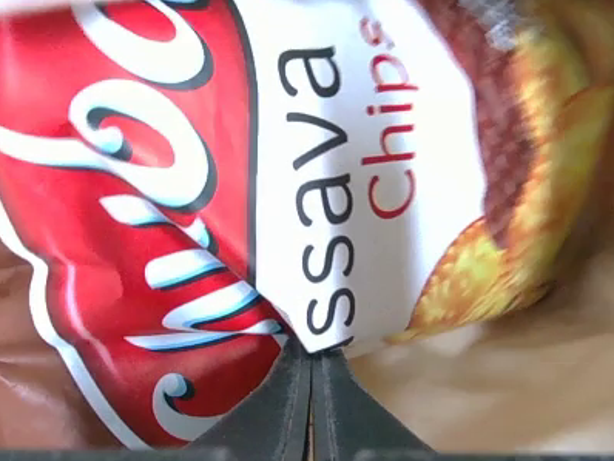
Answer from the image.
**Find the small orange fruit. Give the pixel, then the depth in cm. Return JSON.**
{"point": null, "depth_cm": null}

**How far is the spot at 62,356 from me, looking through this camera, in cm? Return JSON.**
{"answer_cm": 12.2}

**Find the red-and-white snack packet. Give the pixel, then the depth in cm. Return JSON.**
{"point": [287, 158], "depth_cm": 12.1}

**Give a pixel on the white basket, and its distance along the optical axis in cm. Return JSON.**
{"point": null, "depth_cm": null}

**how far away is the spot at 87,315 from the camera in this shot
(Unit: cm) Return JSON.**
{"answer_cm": 11.9}

